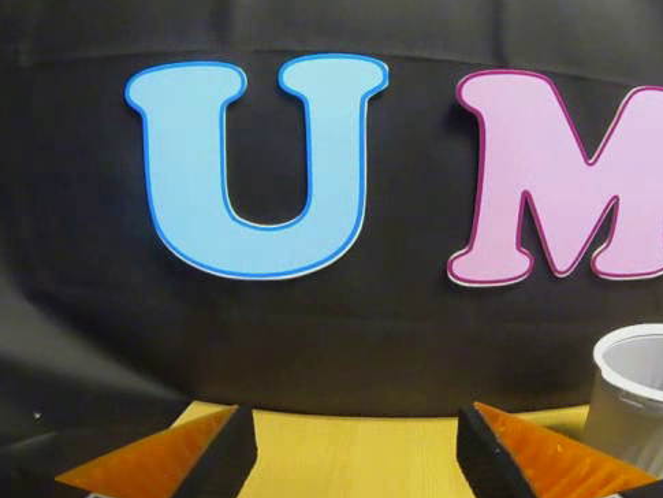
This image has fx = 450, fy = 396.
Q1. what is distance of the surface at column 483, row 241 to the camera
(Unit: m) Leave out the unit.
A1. 0.484

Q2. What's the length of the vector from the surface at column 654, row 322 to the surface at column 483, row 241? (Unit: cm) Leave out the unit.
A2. 31.8

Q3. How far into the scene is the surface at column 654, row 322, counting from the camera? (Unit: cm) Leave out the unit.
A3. 50.0

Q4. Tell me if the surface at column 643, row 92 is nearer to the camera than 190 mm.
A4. no

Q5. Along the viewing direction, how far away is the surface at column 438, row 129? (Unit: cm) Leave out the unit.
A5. 44.8

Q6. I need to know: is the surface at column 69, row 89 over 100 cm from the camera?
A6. no

